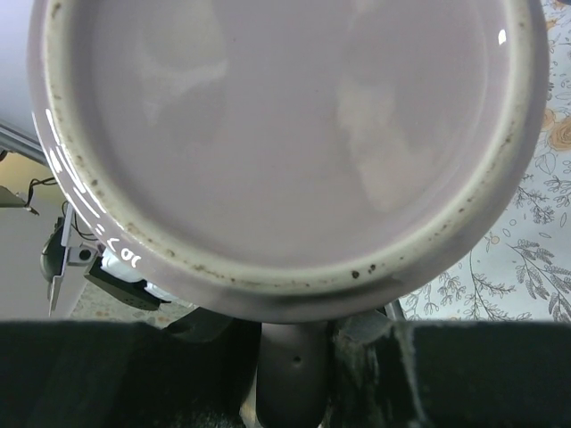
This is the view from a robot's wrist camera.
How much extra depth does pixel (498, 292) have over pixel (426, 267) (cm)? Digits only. 24.4
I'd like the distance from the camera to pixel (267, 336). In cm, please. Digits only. 8.5
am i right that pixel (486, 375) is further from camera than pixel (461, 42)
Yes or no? No
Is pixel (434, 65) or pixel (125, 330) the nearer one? pixel (125, 330)
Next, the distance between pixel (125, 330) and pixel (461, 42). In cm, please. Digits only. 7.4
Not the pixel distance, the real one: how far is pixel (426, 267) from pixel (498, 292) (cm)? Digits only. 29.8
